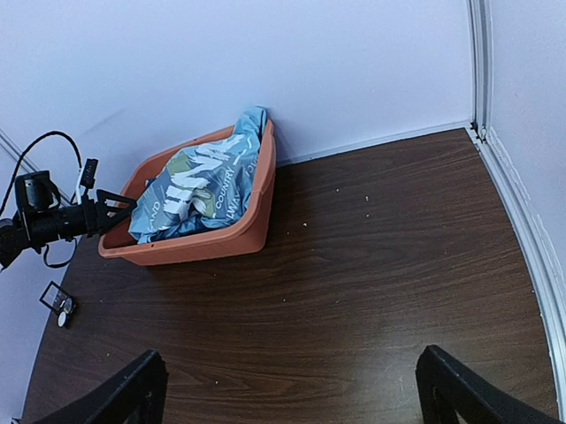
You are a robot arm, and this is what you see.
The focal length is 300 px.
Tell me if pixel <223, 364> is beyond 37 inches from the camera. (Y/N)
N
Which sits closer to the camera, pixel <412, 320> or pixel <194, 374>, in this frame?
pixel <412, 320>
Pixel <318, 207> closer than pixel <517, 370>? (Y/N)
N
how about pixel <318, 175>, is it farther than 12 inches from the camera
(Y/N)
Y
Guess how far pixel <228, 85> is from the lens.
20.7 inches.
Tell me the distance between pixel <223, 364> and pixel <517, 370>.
I'd say 15.7 inches.
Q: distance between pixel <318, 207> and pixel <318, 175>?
Around 3.1 inches.
